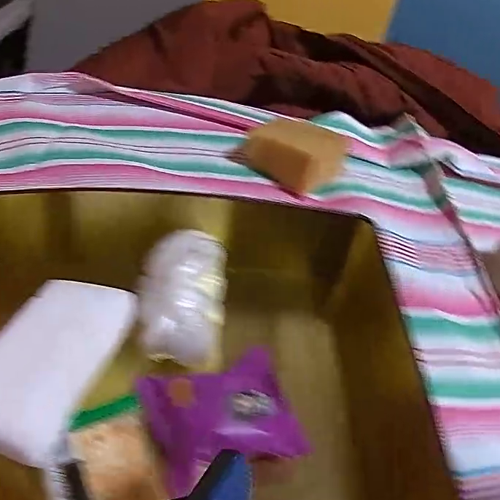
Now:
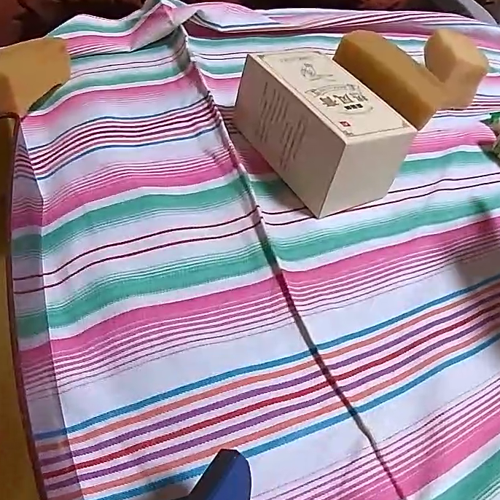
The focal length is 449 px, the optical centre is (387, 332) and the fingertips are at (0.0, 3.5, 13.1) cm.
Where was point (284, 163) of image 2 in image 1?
out of view
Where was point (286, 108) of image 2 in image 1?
out of view
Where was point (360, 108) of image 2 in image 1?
out of view
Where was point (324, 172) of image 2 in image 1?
out of view
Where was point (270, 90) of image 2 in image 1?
out of view
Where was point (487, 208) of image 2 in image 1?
out of view
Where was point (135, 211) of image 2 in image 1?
[435, 328]
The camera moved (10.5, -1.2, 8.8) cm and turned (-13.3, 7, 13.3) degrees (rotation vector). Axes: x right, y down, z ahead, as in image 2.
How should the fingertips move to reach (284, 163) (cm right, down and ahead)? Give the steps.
Same point in image 1: out of view, so can't triangulate
Estimated depth ≈ 21.9 cm
Right of the camera ≈ -5.4 cm
Down from the camera ≈ -8.9 cm
From the fingertips = (right, down, depth) − fingertips = (-5.4, -8.9, 21.9) − (0.0, 3.5, 13.1) = (-5.4, -12.4, 8.8) cm
Is that point where the fingertips would close? no
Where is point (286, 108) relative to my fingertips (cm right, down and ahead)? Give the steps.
Same point in image 1: out of view, so can't triangulate
Estimated depth ≈ 20.2 cm
Right of the camera ≈ -5.1 cm
Down from the camera ≈ -11.3 cm
From the fingertips = (right, down, depth) − fingertips = (-5.1, -11.3, 20.2) − (0.0, 3.5, 13.1) = (-5.1, -14.8, 7.1) cm
Is that point where the fingertips would close? no
